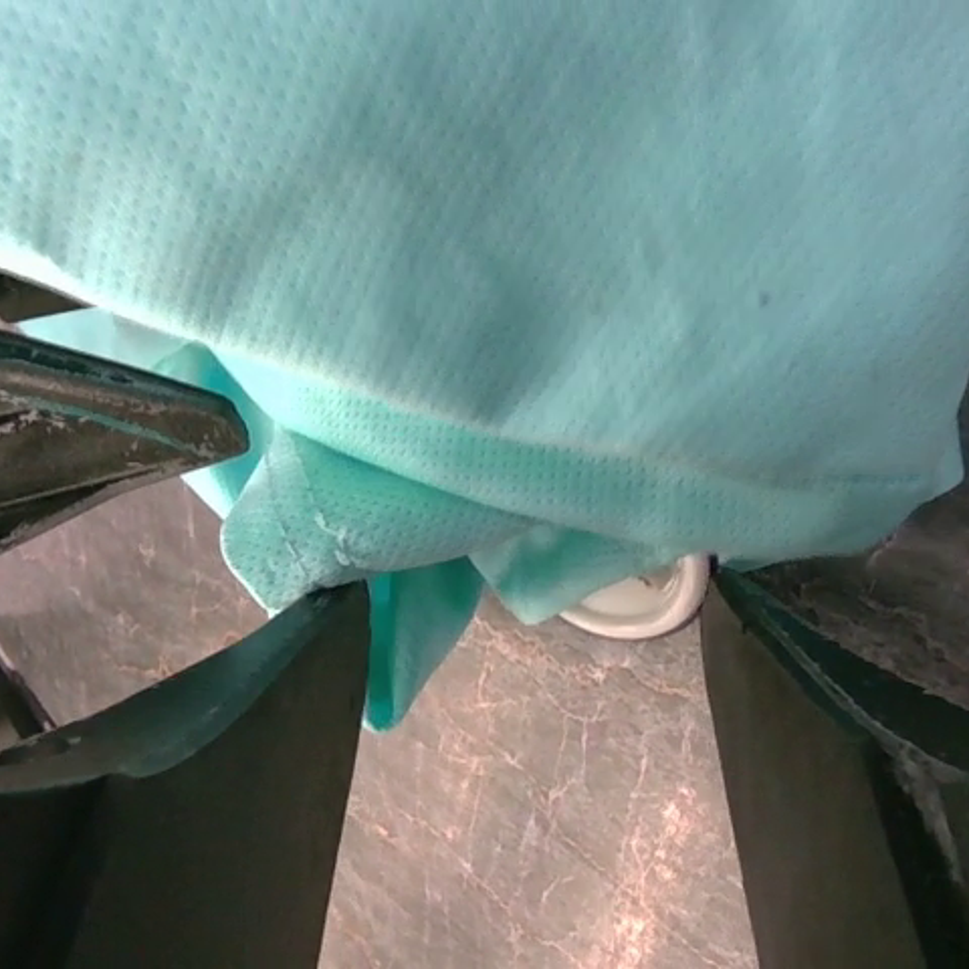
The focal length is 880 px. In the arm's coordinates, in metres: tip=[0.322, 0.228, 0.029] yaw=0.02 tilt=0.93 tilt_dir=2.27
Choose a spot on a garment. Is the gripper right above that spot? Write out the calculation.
Garment: at (570, 251)
Where the gripper would land: (535, 585)
Offset right in the image ~ 0.036 m
Offset up in the image ~ 0.053 m
Image right, in the arm's axes = (cos(yaw), sin(yaw)) = (cos(0.02), sin(0.02)) = (1.000, 0.020)
Image up, in the arm's axes = (-sin(yaw), cos(yaw)) = (-0.020, 1.000)
Move = offset right * image right + offset up * image up = 0.036 * (1.000, 0.020) + 0.053 * (-0.020, 1.000) = (0.035, 0.054) m
Target = tip + move = (0.322, 0.228) + (0.035, 0.054) = (0.357, 0.282) m
Length of the move = sqrt(0.035**2 + 0.054**2) = 0.064 m
Lined up (within 0.02 m)? 0.064 >= 0.02, so no
